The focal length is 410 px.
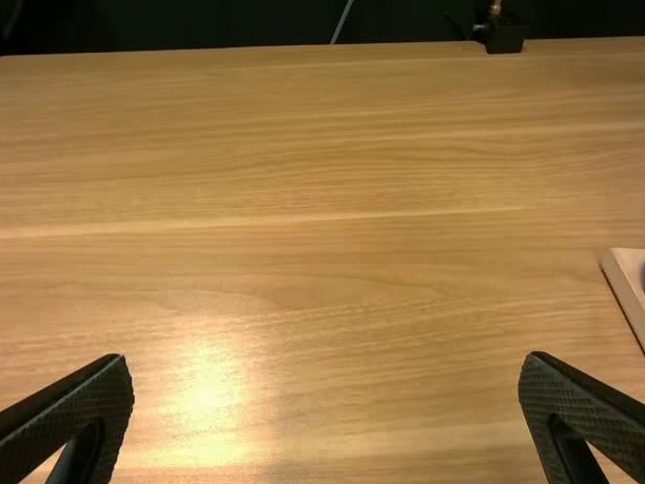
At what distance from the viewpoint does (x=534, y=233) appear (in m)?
0.296

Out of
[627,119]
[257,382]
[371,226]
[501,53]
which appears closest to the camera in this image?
[257,382]

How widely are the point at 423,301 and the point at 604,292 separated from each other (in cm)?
11.6

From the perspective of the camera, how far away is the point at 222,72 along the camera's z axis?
495mm

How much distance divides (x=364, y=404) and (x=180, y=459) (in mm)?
91

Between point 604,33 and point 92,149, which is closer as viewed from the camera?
point 92,149

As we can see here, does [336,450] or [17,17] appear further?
[17,17]

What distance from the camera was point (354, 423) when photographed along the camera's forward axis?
0.663 ft

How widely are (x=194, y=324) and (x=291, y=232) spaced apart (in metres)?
0.094

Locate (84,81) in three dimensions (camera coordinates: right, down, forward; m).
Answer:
(-0.281, -0.190, 0.481)

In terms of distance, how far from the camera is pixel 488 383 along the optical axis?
21.6cm

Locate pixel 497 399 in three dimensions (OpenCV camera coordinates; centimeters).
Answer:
(9.0, 8.0, 21.0)

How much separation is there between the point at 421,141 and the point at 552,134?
13.0cm

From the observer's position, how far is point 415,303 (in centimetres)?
25.4

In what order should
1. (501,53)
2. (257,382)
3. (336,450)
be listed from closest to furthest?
1. (336,450)
2. (257,382)
3. (501,53)

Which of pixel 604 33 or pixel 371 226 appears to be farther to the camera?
pixel 604 33

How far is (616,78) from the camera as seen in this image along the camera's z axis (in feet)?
1.570

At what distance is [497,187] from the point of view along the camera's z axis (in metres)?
0.334

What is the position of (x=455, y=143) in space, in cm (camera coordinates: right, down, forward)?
(12.4, -9.1, 38.1)

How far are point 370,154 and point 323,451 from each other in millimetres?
253

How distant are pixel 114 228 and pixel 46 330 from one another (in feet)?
0.290

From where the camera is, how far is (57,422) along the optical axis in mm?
64

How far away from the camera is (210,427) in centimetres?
20.1
